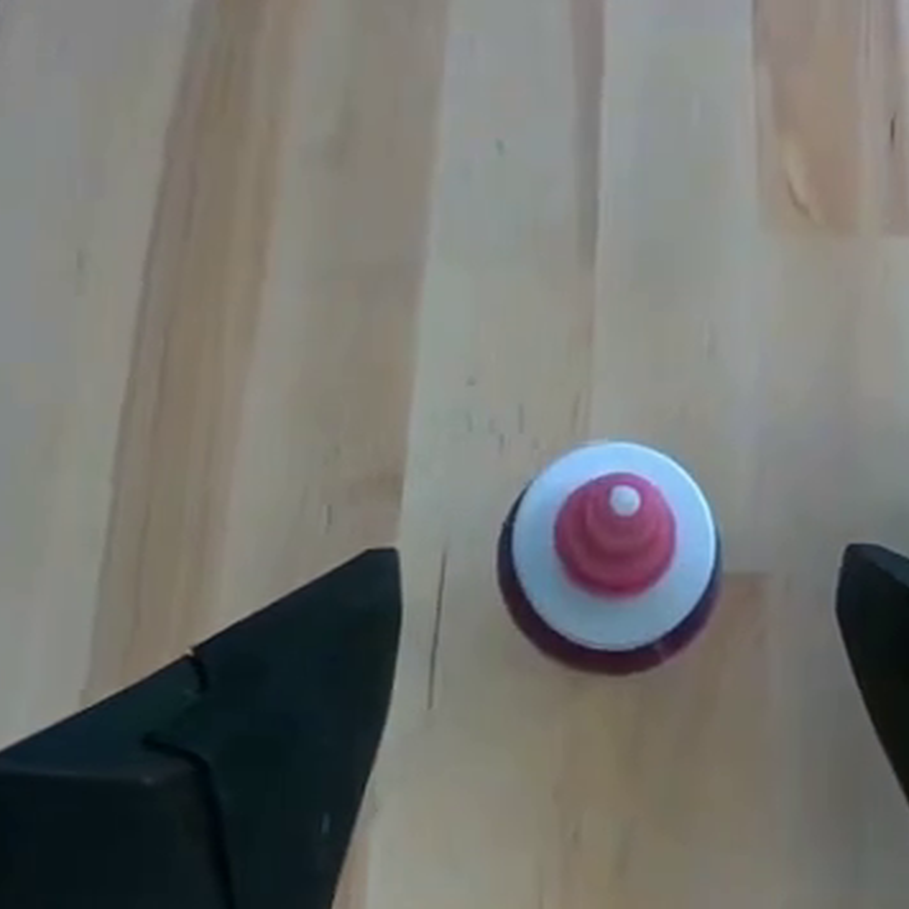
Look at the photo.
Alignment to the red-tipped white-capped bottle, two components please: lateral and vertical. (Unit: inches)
0.2 in left, 0.4 in up

